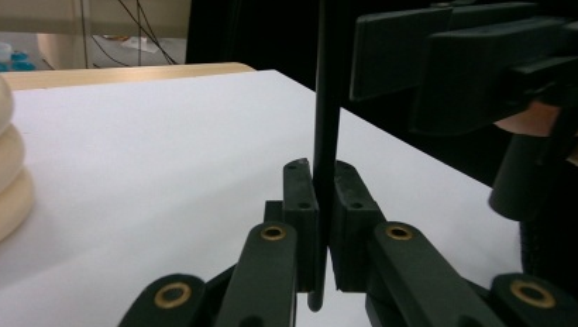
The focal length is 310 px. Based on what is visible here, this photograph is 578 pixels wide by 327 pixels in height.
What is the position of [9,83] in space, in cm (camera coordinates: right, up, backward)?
(-34.2, 9.7, -37.4)

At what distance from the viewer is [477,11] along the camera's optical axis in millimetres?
123

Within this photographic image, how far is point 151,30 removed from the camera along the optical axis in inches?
60.35

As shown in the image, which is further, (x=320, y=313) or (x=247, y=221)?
(x=247, y=221)

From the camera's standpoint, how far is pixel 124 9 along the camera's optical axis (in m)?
1.407

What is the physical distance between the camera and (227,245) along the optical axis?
0.791 ft

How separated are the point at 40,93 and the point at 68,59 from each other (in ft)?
4.843

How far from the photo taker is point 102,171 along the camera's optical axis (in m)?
0.267

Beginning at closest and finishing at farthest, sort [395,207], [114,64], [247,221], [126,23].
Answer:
[247,221], [395,207], [126,23], [114,64]

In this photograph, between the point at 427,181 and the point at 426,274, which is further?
the point at 427,181

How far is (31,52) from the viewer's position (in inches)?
68.92

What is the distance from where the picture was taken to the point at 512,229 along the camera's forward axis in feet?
1.236

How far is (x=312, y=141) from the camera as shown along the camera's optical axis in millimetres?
422

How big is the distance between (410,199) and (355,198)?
0.318 m

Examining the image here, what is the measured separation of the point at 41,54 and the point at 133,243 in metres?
2.096

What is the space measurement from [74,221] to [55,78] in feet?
0.976

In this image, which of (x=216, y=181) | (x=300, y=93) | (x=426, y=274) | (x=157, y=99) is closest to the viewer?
(x=426, y=274)

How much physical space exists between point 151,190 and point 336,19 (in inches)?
9.50

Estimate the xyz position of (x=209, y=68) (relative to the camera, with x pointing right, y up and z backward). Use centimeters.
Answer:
(-15.5, 18.6, -59.7)

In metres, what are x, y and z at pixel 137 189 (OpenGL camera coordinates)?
(-0.129, -0.022, -0.262)

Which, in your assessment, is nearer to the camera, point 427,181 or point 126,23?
point 427,181

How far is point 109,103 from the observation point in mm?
358

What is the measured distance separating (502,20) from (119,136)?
1.067 ft
